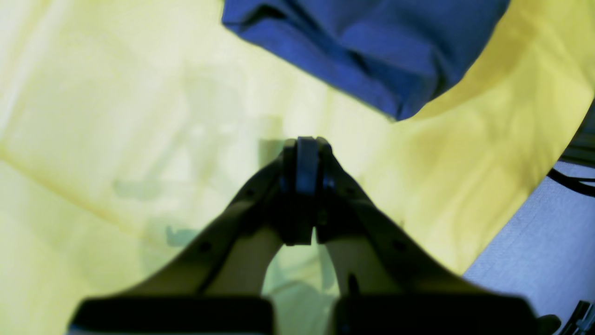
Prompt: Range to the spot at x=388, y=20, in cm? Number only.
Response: 17.7

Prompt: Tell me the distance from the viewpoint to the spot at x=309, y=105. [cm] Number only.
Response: 19.1

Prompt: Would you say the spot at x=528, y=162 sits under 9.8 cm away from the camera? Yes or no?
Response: no

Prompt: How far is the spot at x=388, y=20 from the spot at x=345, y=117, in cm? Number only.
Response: 7.3

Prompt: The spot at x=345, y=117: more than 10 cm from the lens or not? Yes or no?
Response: yes

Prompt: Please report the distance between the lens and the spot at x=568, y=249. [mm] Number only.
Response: 1002

